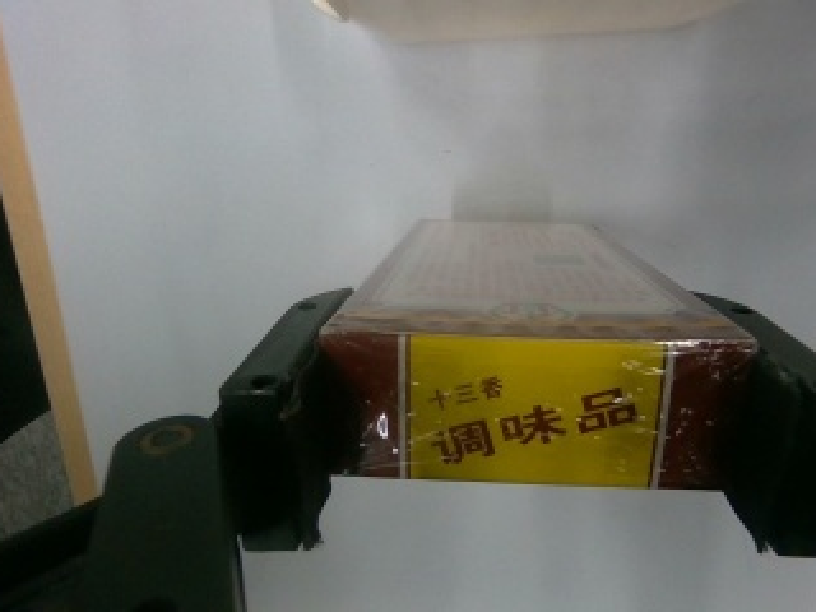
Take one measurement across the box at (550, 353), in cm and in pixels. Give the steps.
Actual size ≈ 5.9 cm
Endpoints: (319, 344), (747, 362)
Size in the image = √((747 − 319)² + (362 − 344)²) = 428 px
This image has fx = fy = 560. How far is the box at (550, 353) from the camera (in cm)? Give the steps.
Depth = focal length × actual size ÷ size in the image = 560 × 5.9 ÷ 428 = 7.7 cm
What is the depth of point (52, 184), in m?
0.224
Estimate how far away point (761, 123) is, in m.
0.200
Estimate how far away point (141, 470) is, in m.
0.064
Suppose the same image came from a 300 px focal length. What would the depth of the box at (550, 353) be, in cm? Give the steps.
Depth = focal length × actual size ÷ size in the image = 300 × 5.9 ÷ 428 = 4.1 cm
